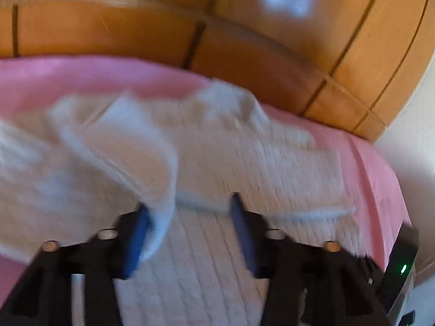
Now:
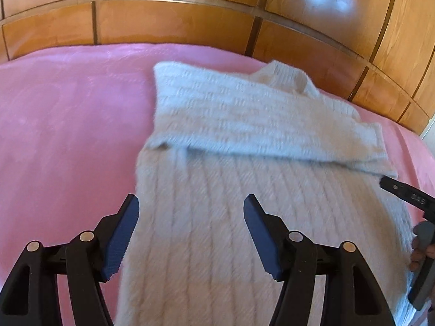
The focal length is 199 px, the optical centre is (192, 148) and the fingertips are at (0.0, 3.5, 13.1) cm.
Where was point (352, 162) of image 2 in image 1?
[307, 210]
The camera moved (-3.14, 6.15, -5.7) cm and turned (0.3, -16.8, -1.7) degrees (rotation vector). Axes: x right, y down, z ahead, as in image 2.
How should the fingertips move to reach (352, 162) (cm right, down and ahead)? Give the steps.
Match in image 1: (307, 210)
Lens distortion: too large to triangulate
Depth ≈ 22.1 cm
Right of the camera ≈ 23.6 cm
Down from the camera ≈ 2.2 cm
Offset = (right, down, depth) - fingertips = (23.6, 2.2, 22.1) - (0.0, 3.5, 13.1) = (23.6, -1.3, 9.0) cm
Would the fingertips close on that exact spot? no
